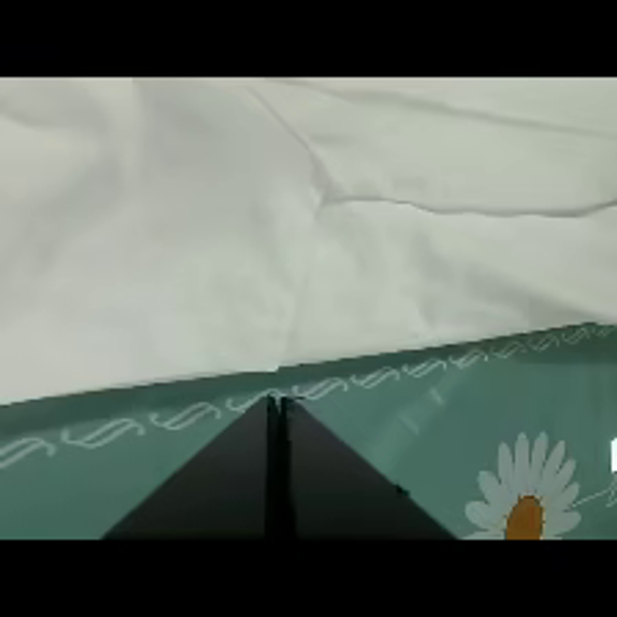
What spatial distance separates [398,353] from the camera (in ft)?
1.12

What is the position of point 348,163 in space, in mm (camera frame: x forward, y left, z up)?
(315, -29, 74)

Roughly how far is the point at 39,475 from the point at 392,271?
0.19 meters

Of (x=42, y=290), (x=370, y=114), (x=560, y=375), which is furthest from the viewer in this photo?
(x=560, y=375)

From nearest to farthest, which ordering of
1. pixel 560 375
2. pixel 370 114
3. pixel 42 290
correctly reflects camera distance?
pixel 42 290 < pixel 370 114 < pixel 560 375

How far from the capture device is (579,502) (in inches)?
17.21

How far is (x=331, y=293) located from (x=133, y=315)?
0.324ft

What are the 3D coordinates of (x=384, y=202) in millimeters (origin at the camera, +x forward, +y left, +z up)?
(330, -48, 58)

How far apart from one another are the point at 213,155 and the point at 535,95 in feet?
0.73

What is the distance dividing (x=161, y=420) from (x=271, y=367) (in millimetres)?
56

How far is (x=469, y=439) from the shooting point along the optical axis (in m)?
0.37

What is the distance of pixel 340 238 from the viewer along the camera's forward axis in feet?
1.03

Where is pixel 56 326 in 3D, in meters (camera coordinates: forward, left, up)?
(0.243, 0.085, -0.003)

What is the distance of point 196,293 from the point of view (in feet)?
0.90

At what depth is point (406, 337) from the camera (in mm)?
344

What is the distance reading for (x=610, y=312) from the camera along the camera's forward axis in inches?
17.62

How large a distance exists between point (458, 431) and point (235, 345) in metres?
0.15

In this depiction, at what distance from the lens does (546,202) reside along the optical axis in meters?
0.40

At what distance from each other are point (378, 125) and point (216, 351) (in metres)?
0.14

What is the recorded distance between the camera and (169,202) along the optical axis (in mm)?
265

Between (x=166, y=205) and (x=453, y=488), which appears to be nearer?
(x=166, y=205)

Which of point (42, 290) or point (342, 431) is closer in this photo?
point (42, 290)

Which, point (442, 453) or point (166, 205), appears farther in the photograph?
point (442, 453)
